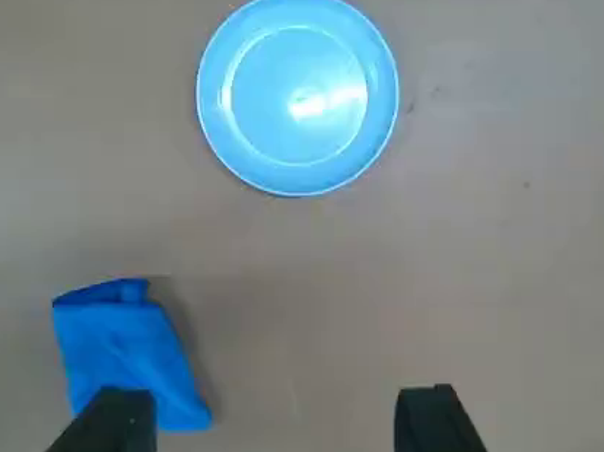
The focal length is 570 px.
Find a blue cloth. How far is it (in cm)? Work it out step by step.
Location: (121, 353)
Edge pixels: (66, 375), (187, 348)
Apparent span = √((187 - 66)² + (375 - 348)²) = 124 px
True span ≈ 12.4 cm
Depth = focal length × true span / apparent span = 570 × 12.4 / 124 = 57.0 cm
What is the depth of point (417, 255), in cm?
59.3
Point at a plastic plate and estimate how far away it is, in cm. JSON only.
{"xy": [299, 92], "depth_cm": 56.6}
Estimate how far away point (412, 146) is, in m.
0.58
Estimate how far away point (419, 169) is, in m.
0.58
